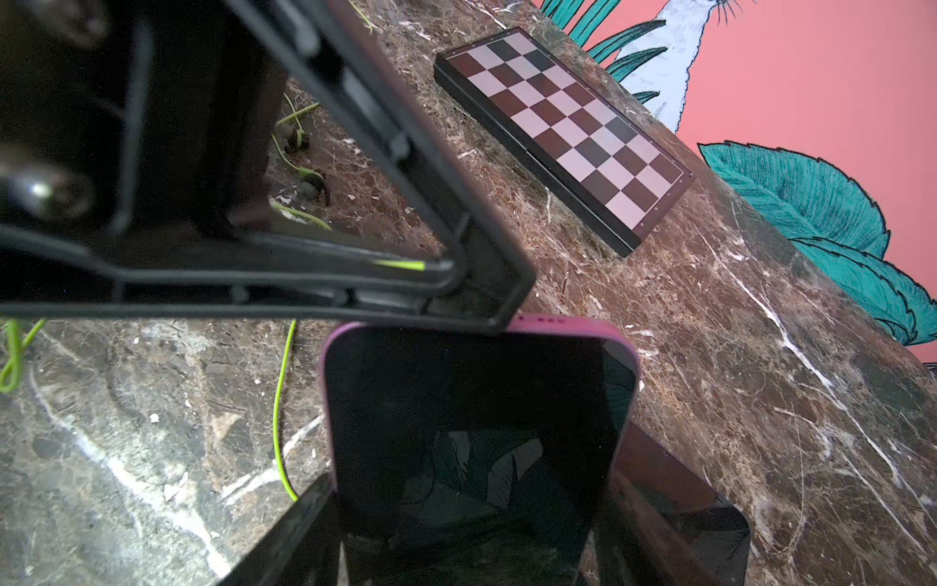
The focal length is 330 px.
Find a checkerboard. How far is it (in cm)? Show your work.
Position in the image: (519, 90)
Edges: (464, 47), (662, 217)
Size in the image = √((662 − 464)² + (217 − 47)²) = 261 px
Physical size ≈ 27.4 cm
Depth = focal length × physical size ÷ size in the image = 330 × 27.4 ÷ 261 = 34.6 cm
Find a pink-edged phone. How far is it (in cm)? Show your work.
Position in the image: (476, 426)
Edges: (331, 448), (614, 449)
Size in the image = √((614 − 331)² + (449 − 448)²) = 283 px
Physical size ≈ 6.6 cm
Depth = focal length × physical size ÷ size in the image = 330 × 6.6 ÷ 283 = 7.7 cm
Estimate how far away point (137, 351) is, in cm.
19.9
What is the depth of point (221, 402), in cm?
19.8
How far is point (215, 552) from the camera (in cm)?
17.0
